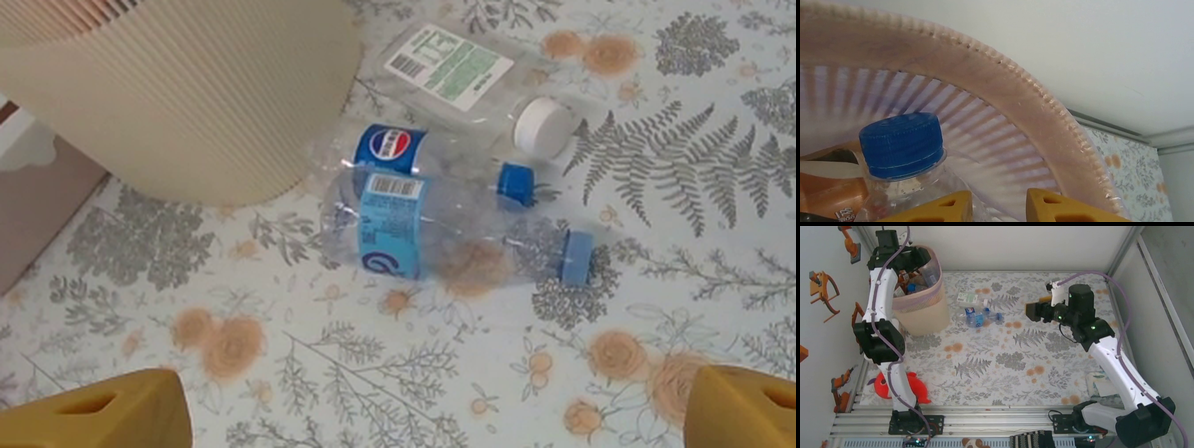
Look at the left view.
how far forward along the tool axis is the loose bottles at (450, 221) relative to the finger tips 11.4 inches
